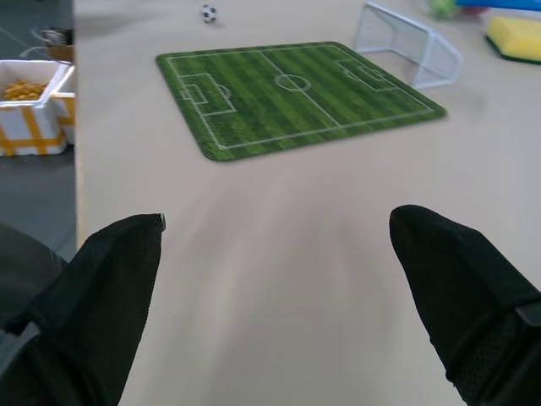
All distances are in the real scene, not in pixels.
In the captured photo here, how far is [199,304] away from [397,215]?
0.327 ft

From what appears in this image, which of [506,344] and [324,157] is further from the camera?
[324,157]

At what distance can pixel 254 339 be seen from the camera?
144mm

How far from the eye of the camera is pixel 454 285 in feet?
0.231

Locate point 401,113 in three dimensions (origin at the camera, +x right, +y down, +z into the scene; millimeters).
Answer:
(125, -80, 304)

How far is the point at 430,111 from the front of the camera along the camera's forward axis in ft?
1.026

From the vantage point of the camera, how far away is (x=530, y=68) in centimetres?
42.7

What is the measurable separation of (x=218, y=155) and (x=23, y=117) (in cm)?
146.2

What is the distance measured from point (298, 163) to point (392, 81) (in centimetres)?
19.1

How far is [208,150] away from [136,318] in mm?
172

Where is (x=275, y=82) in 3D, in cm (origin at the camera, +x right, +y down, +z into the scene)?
(0.9, -11.8, 33.1)

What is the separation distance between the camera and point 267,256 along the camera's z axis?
0.176 metres

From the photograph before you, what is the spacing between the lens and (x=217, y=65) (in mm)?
349

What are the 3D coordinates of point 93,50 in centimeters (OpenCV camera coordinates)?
(-19.0, -16.6, 36.4)

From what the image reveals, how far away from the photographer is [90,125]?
257 millimetres

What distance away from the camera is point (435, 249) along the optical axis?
7.8 cm

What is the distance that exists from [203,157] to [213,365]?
143 millimetres

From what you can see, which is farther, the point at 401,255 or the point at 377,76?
the point at 377,76

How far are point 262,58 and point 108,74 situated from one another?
0.162 m

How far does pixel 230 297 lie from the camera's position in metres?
0.158

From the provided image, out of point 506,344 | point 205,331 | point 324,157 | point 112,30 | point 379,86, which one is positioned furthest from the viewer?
point 112,30

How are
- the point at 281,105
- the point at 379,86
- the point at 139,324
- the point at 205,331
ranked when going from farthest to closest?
the point at 379,86, the point at 281,105, the point at 205,331, the point at 139,324

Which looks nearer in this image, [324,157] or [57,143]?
[324,157]
